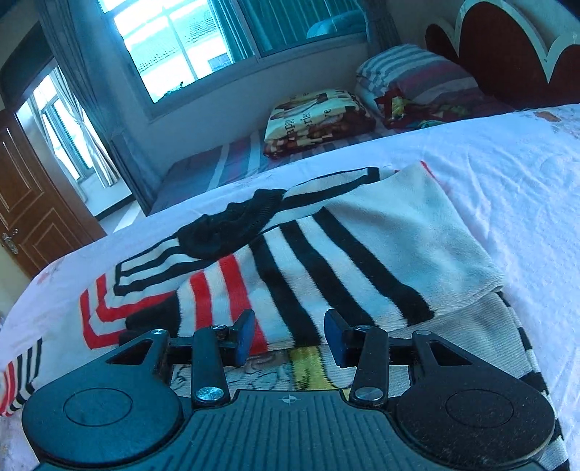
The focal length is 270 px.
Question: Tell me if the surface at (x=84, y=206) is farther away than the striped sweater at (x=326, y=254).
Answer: Yes.

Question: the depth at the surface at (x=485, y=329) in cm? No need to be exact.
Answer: 14

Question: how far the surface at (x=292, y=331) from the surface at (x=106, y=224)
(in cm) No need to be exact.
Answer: 339

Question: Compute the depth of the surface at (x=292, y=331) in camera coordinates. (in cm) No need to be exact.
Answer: 19

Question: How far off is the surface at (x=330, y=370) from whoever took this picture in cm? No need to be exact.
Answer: 17

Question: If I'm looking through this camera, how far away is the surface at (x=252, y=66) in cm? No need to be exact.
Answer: 139

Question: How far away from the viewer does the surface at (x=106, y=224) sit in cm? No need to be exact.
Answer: 272

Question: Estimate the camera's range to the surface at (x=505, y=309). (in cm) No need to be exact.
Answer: 14

